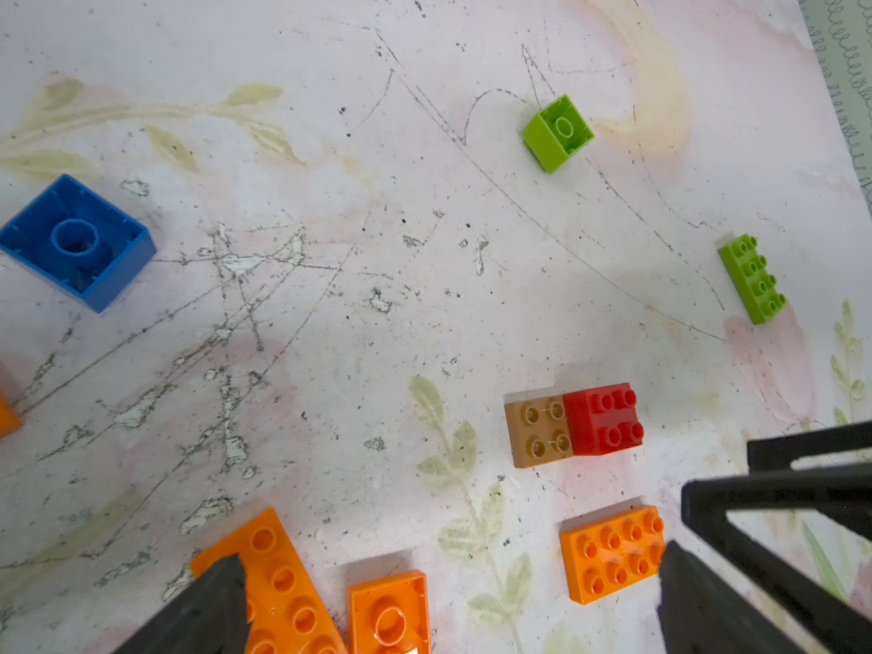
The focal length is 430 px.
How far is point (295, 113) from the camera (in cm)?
22.0
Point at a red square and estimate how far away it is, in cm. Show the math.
Pixel: (603, 427)
Opposite edges: (568, 427), (635, 414)
Span in pixels = sqrt((635 - 568)^2 + (427 - 414)^2) = 68 px
True span ≈ 3.7 cm
Distance = focal length * true span / span in pixels = 430 * 3.7 / 68 = 23.4 cm
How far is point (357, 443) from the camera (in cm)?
19.7
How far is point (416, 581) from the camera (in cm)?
18.4
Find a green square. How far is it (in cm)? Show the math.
Pixel: (556, 134)
Opposite edges: (532, 151), (581, 116)
Span in pixels = sqrt((581 - 532)^2 + (151 - 116)^2) = 60 px
True span ≈ 4.0 cm
Distance = focal length * true span / span in pixels = 430 * 4.0 / 60 = 28.7 cm
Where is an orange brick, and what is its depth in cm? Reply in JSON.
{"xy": [294, 649], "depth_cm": 16.1}
